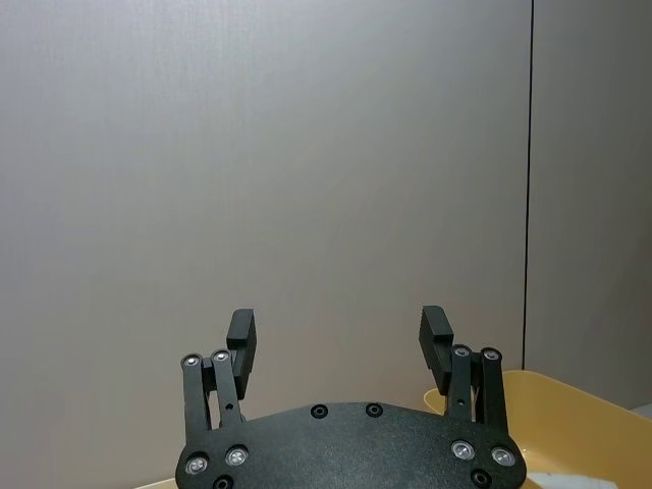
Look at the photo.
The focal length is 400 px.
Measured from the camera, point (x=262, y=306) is 43.7 cm away.
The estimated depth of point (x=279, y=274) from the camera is 44.1 cm.
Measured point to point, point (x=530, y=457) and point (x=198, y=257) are 52.9 cm apart.
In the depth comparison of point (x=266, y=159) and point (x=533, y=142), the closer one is point (x=266, y=159).
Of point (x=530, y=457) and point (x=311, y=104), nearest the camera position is point (x=311, y=104).
